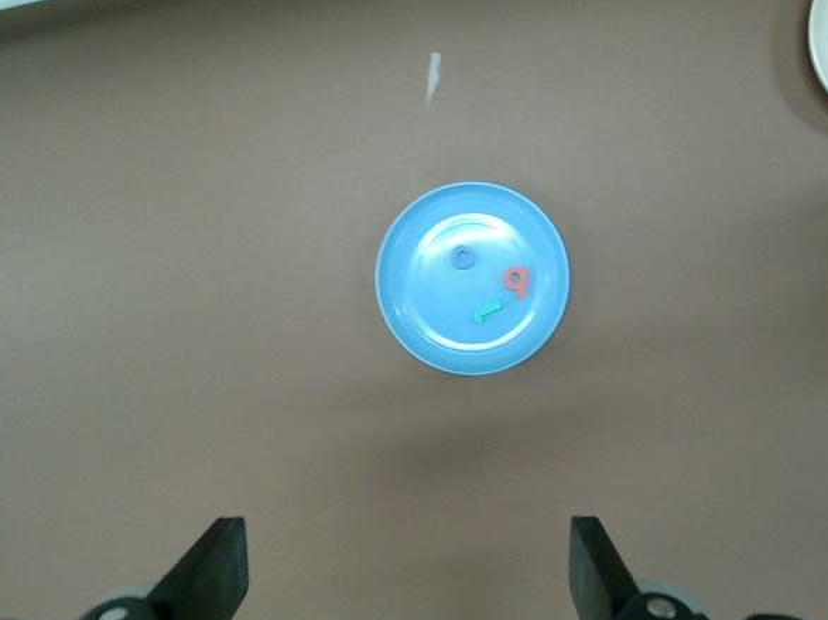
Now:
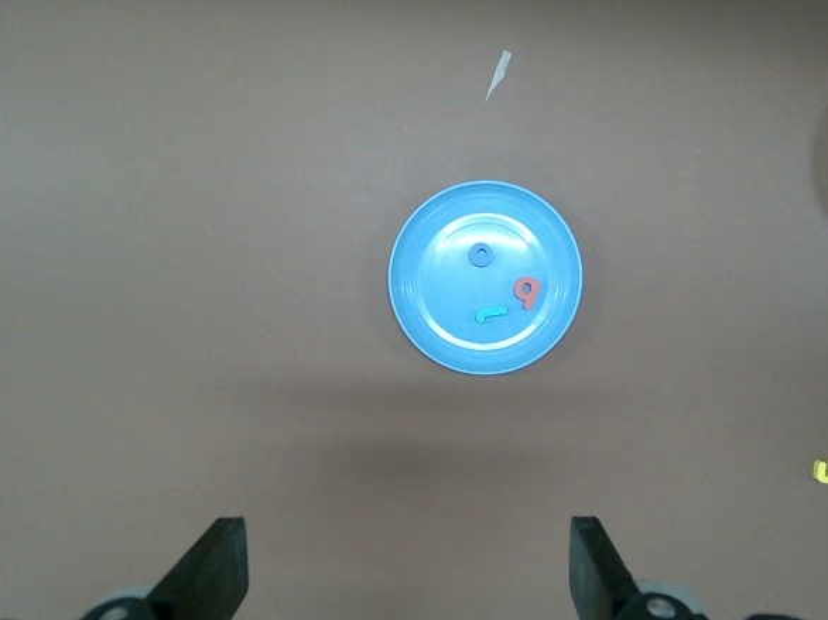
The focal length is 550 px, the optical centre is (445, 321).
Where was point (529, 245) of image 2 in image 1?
[507, 235]
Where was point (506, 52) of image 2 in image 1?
[434, 54]
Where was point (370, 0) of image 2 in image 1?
[292, 43]
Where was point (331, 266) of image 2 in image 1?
[324, 305]
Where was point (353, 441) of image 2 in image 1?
[389, 464]
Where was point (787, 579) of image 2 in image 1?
out of view
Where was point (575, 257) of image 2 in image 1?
[554, 235]
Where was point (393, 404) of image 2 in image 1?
[417, 420]
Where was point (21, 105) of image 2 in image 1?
[10, 233]
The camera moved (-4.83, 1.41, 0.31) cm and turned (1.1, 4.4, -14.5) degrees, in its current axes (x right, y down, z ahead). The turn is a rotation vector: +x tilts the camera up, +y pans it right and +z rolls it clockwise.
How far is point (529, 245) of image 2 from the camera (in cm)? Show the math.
In image 1: (507, 235)
Lens distortion: small
With the camera's turn undone = (507, 235) rotated by (-1.1, -4.4, 14.5) degrees = (483, 259)
Parallax in x = 483 - 529 = -46 px
Pixels from centre = 483 - 445 = 38 px
Depth = (focal length * move right - pixels from centre * move ahead) / parallax = (550 * (-4.83) - 38 * 0.31) / (-46) = (-2656.5 - 11.78) / (-46) = -2668.28 / (-46) = 58.0 cm
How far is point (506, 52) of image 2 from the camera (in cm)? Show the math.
In image 1: (434, 54)
Lens distortion: small
With the camera's turn undone = (434, 54) rotated by (-1.1, -4.4, 14.5) degrees = (458, 67)
Parallax in x = 458 - 506 = -48 px
Pixels from centre = 458 - 445 = 13 px
Depth = (focal length * move right - pixels from centre * move ahead) / parallax = (550 * (-4.83) - 13 * 0.31) / (-48) = (-2656.5 - 4.03) / (-48) = -2660.53 / (-48) = 55.4 cm
